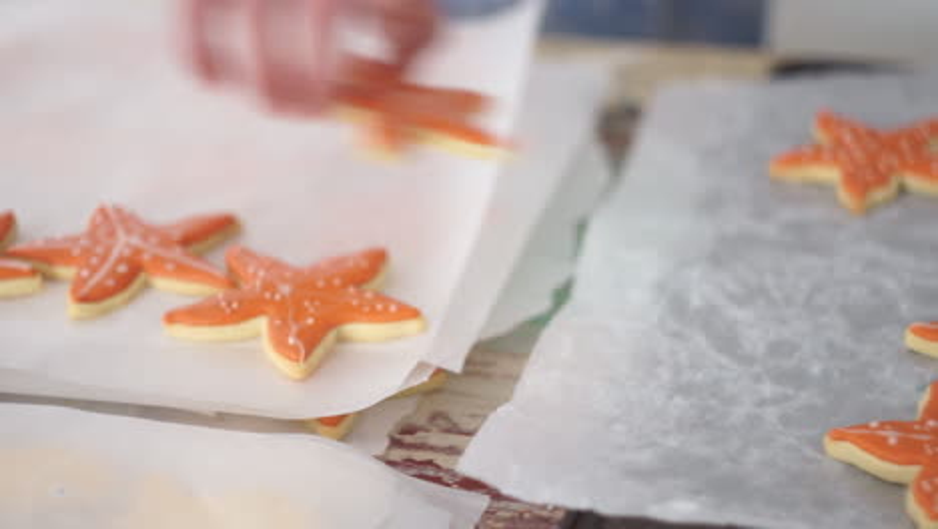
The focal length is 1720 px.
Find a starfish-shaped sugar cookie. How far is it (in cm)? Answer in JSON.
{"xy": [299, 307], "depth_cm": 57.3}
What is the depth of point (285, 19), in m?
0.710
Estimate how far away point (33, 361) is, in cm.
56.2
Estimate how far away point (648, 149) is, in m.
0.723
